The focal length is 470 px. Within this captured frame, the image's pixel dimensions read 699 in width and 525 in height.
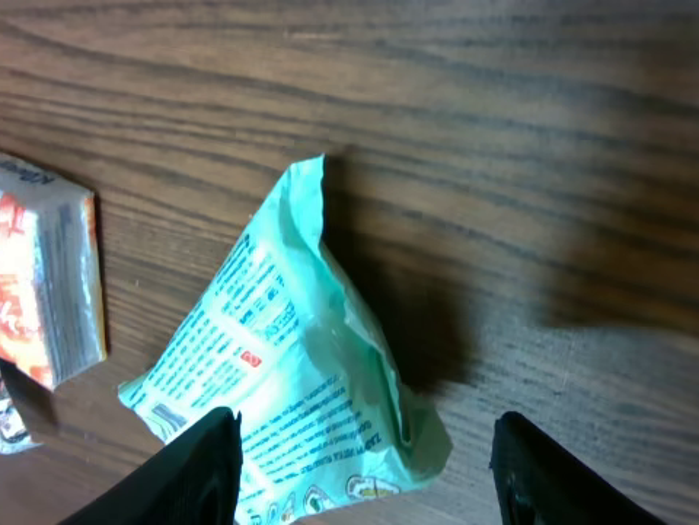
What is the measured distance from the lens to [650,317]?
98 millimetres

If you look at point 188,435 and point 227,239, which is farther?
point 227,239

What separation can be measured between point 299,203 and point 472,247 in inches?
1.65

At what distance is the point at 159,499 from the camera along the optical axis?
0.204 ft

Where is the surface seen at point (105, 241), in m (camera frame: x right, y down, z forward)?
(-0.086, -0.008, 0.171)

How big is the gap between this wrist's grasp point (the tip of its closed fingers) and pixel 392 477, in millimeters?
17

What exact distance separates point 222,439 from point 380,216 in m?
0.063

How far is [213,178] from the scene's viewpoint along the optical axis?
13.8 centimetres

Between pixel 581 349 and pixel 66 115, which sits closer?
pixel 581 349

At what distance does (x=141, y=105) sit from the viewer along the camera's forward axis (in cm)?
14.0

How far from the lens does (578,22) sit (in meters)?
0.085

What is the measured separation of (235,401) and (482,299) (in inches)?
2.73

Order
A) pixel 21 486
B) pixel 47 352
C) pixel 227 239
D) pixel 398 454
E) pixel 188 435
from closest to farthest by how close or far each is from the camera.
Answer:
pixel 188 435
pixel 398 454
pixel 227 239
pixel 47 352
pixel 21 486

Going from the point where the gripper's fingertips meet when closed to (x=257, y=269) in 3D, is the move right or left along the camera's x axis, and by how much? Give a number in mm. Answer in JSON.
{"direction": "left", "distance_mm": 26}

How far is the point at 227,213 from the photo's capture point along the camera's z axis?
5.53 inches

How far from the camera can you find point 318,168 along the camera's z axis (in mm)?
107

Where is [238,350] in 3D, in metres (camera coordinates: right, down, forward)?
(-0.028, 0.022, 0.120)

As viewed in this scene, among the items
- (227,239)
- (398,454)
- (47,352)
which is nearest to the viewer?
(398,454)

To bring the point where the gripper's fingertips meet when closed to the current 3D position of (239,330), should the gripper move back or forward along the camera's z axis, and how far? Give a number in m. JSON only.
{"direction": "forward", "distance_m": 0.024}

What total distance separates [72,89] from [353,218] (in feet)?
0.334

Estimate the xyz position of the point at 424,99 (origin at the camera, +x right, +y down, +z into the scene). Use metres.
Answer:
(0.017, -0.036, 0.103)

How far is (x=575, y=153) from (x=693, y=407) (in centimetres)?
6.3

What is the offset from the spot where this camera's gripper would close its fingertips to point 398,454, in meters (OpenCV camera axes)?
(0.006, 0.007, 0.008)

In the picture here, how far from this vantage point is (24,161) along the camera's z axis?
0.572 ft

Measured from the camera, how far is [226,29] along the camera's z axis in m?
0.119

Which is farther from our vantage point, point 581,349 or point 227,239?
point 227,239
